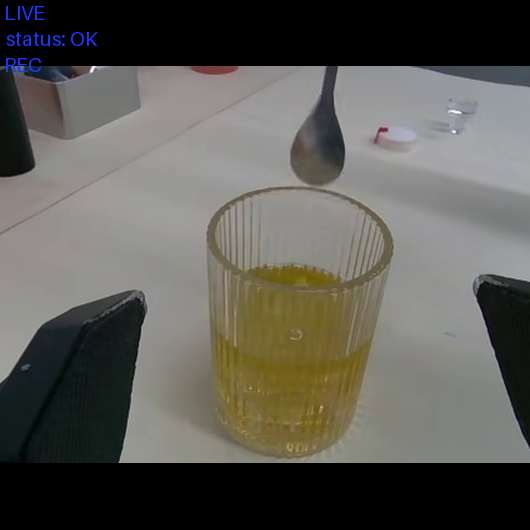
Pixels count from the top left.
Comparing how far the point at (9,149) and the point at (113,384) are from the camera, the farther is the point at (9,149).
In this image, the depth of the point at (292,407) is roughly 19.3 cm.
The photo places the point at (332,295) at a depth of 16.0 cm.
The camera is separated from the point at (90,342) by 7.3 cm.
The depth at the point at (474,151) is 46.5 cm.
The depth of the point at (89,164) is 42.0 cm.
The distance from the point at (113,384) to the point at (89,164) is 37.7 cm.
